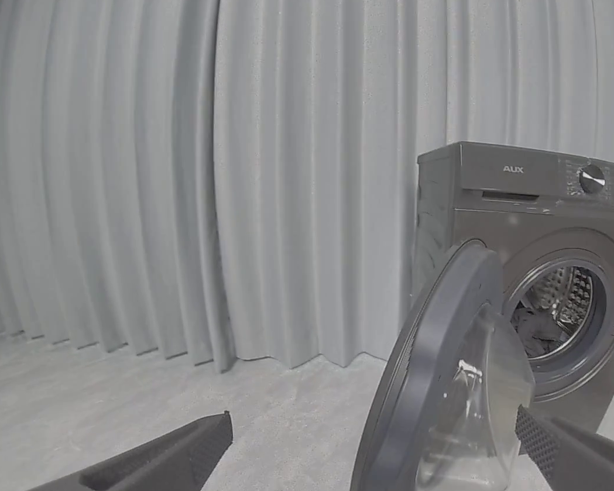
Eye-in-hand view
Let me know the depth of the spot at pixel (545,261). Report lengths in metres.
about 0.504 m

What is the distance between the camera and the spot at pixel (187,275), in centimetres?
about 114.1 cm

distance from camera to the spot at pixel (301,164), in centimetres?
about 107.0 cm

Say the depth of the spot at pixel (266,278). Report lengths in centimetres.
about 117.2 cm

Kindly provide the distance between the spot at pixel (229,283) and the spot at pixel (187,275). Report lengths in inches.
about 6.3 in

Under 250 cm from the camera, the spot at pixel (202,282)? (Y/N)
Y

